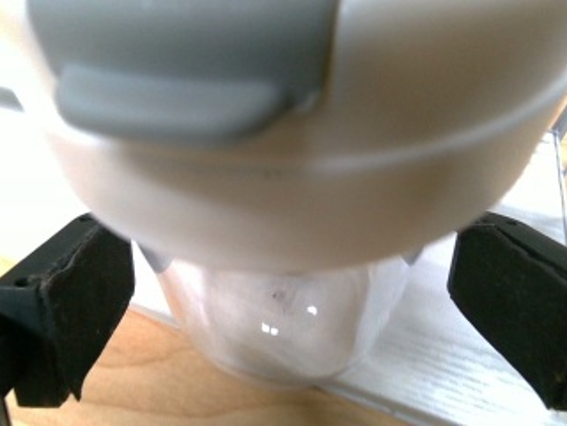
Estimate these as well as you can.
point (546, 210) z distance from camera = 16.5 cm
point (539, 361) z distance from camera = 7.3 cm
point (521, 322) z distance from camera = 7.7 cm
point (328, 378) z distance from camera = 12.8 cm
